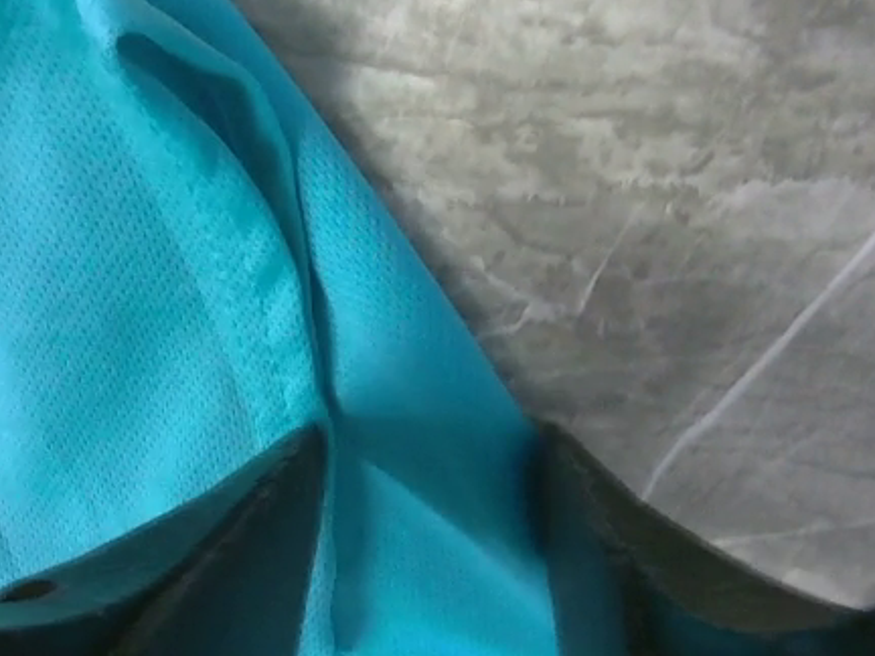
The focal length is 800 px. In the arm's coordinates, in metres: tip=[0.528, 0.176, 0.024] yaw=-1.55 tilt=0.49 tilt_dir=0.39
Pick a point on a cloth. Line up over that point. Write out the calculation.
Cloth: pixel (98, 262)
Going straight down, the gripper lands at: (428, 446)
Error right in the image ~ -0.057 m
Error up in the image ~ 0.035 m
Image right, in the arm's axes = (cos(yaw), sin(yaw)) = (cos(-1.55), sin(-1.55)) = (0.021, -1.000)
Image up, in the arm's axes = (-sin(yaw), cos(yaw)) = (1.000, 0.021)
Move = error right * image right + error up * image up = -0.057 * (0.021, -1.000) + 0.035 * (1.000, 0.021) = (0.034, 0.058) m
Target = tip + move = (0.528, 0.176) + (0.034, 0.058) = (0.562, 0.234) m
Length of the move = sqrt(0.034**2 + 0.058**2) = 0.067 m
Lined up before moving (within 0.02 m)? 0.067 >= 0.02, so no
